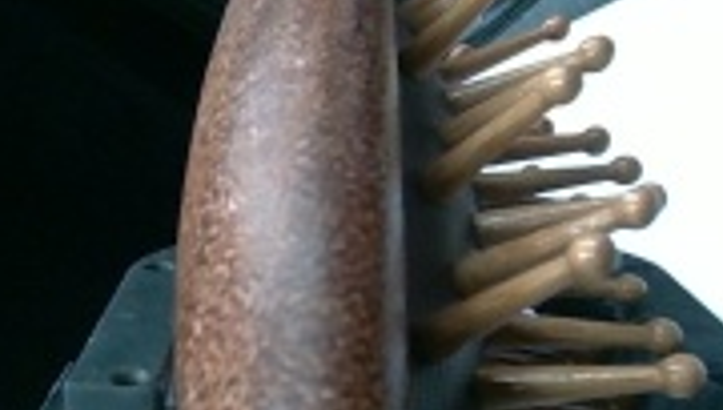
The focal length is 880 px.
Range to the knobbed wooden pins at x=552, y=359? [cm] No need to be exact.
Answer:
9 cm or so.
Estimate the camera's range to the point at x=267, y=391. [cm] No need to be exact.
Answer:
6 cm or so.
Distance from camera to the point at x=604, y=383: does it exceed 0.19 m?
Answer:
Nope.
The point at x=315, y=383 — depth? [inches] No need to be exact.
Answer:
I'd say 2 in.
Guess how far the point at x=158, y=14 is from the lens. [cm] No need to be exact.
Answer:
Maybe 163 cm.
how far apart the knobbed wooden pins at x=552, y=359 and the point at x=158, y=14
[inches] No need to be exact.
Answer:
About 64 in.
